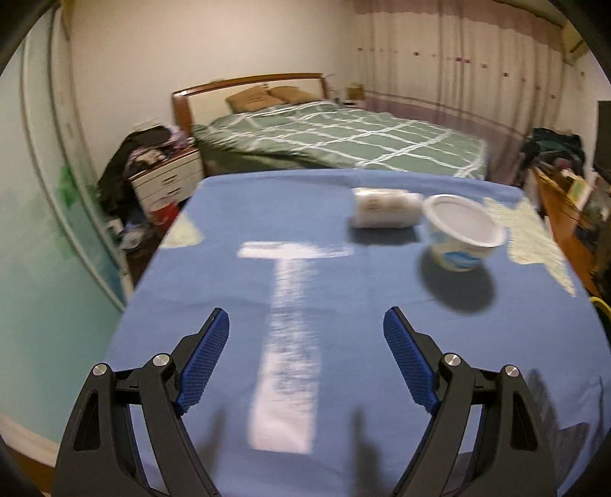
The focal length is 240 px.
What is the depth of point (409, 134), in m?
1.33
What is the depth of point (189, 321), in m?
0.18
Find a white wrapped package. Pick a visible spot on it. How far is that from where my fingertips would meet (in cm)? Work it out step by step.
Where the fingertips would meet: pixel (303, 313), depth ~ 13.1 cm
White wrapped package: pixel (386, 208), depth ~ 23.4 cm
Forward = object depth - fingertip depth = 23.4 - 13.1 = 10.3 cm
Right of the fingertips ~ 8.7 cm
Down from the fingertips ~ -8.0 cm
Total distance = sqrt(forward**2 + right**2 + down**2) = sqrt(10.3**2 + 8.7**2 + (-8.0)**2) = 15.7 cm
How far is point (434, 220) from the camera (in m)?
0.20
